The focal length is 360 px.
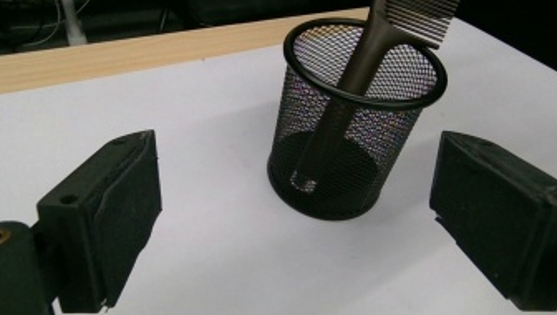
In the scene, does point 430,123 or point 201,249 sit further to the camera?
point 430,123

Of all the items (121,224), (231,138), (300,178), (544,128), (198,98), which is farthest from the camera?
(544,128)

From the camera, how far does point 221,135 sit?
282mm

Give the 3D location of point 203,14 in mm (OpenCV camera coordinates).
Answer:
(-200, -380, 940)

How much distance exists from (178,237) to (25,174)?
0.366ft

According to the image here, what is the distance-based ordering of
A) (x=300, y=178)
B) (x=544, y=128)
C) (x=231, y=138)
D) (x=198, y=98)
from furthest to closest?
1. (x=544, y=128)
2. (x=198, y=98)
3. (x=231, y=138)
4. (x=300, y=178)

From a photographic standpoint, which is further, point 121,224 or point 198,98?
point 198,98

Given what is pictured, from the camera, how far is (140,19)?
5.654 ft

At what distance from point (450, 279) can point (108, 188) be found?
8.37 inches

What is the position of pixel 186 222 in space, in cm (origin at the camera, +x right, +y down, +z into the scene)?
(-5.7, 4.0, 22.2)

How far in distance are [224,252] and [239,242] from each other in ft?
0.036

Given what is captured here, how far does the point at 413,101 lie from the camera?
17.3cm

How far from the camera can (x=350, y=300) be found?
202 millimetres

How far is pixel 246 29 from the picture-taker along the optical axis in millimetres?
458

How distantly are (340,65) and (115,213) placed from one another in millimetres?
204

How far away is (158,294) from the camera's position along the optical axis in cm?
18.9

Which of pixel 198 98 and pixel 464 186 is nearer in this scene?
pixel 464 186

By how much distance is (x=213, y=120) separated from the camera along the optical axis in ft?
0.961

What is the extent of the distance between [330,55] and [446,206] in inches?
6.43

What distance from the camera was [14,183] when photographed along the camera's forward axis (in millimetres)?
224

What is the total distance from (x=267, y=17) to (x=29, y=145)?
0.899 metres

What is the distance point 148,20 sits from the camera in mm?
1719

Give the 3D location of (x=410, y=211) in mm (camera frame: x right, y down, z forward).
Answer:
(92, 38, 254)
